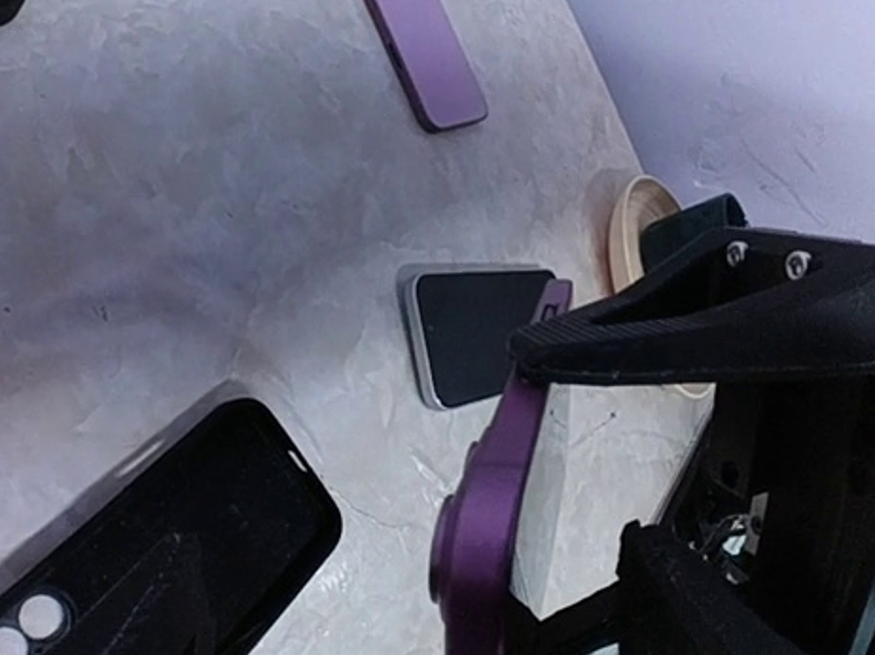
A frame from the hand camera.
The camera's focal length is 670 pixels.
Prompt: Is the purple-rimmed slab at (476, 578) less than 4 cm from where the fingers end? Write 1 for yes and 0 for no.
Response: 1

